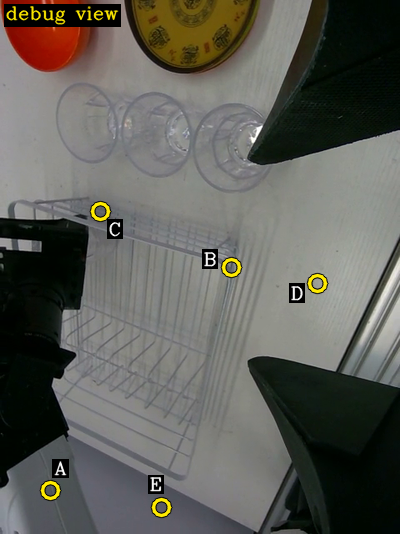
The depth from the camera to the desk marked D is 42.9 cm.
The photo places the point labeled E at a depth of 74.5 cm.
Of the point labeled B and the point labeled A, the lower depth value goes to the point labeled A.
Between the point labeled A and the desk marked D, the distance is 35.2 cm.
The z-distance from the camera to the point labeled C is 49.8 cm.
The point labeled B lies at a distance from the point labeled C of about 21.7 cm.
